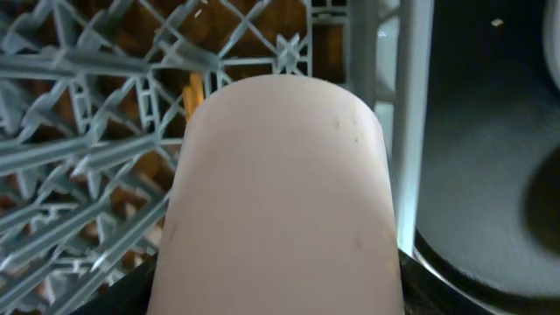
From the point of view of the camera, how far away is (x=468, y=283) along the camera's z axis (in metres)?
0.07

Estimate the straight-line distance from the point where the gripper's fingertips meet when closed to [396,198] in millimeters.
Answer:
72

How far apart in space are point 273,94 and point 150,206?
177 millimetres

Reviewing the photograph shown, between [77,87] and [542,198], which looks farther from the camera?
[542,198]

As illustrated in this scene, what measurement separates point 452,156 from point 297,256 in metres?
0.22

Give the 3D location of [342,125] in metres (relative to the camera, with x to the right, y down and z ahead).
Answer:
(0.017, -0.009, 0.080)

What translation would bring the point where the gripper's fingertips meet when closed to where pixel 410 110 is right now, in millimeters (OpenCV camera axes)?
(58, -55, 29)

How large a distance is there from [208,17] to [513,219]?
11.72 inches

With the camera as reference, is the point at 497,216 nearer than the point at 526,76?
No

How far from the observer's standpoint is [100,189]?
230mm

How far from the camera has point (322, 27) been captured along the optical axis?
0.20 metres

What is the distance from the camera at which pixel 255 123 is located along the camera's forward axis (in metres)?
0.07

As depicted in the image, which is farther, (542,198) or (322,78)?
(542,198)

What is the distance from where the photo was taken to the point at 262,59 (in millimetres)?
202

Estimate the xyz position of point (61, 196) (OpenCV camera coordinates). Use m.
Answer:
(-0.180, 0.032, 0.231)

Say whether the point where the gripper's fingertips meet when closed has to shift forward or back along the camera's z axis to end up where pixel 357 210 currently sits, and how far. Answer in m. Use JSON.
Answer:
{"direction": "back", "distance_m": 0.025}

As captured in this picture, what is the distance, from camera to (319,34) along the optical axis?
0.20 meters

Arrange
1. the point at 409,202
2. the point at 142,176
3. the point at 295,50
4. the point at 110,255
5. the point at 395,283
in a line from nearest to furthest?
the point at 395,283 → the point at 409,202 → the point at 110,255 → the point at 295,50 → the point at 142,176

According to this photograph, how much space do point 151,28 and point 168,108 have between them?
58 mm

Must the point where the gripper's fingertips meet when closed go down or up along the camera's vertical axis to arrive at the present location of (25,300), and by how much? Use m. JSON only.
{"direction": "down", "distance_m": 0.090}

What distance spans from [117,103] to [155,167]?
5.6 centimetres

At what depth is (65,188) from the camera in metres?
0.22

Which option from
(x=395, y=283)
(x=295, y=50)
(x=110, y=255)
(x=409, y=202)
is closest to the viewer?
(x=395, y=283)

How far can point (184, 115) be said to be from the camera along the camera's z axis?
217mm

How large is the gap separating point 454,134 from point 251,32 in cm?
17.6

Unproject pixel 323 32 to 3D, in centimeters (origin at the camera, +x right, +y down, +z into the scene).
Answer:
(3.1, -9.0, 20.4)

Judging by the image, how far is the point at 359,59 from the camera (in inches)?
7.01
